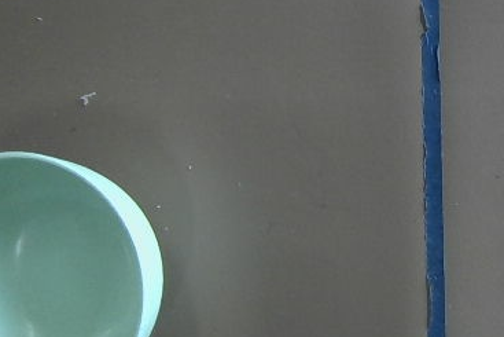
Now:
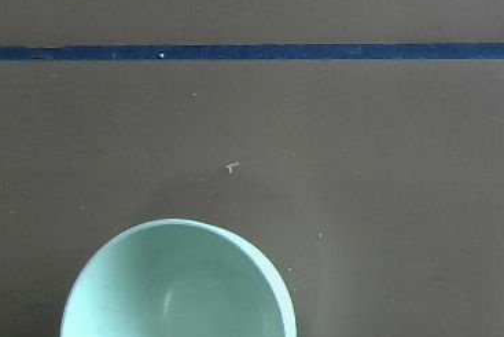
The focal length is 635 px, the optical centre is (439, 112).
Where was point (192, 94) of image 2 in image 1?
[38, 18]
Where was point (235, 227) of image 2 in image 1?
[92, 163]
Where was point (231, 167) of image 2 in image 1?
[87, 97]
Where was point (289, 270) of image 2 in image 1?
[158, 207]
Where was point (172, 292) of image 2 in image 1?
[26, 238]
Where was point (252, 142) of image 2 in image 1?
[108, 69]
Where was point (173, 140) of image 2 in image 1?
[19, 72]
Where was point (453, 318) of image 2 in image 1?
[339, 246]
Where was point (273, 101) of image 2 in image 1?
[130, 21]
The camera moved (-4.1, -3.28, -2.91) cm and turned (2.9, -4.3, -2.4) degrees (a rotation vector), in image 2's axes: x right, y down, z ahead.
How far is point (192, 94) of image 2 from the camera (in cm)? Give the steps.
Same point in image 1: (38, 18)
Lens distortion: small
Without the rotation = (38, 18) rotated by (-2.9, 4.3, 2.4) degrees = (107, 39)
Shift in x = 107 - 192 = -85 px
Pixels from centre = 107 - 439 = -332 px
Depth = (focal length * move right - pixels from centre * move ahead) / shift = (635 * (-4.1) - (-332) * (-2.91)) / (-85) = (-2603.5 - 966.12) / (-85) = -3569.62 / (-85) = 42.0 cm
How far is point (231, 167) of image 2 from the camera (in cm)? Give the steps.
Same point in image 1: (87, 97)
Lens distortion: small
Without the rotation = (87, 97) rotated by (-2.9, 4.3, 2.4) degrees = (147, 116)
Shift in x = 147 - 231 = -84 px
Pixels from centre = 147 - 439 = -292 px
Depth = (focal length * move right - pixels from centre * move ahead) / shift = (635 * (-4.1) - (-292) * (-2.91)) / (-84) = (-2603.5 - 849.72) / (-84) = -3453.22 / (-84) = 41.1 cm
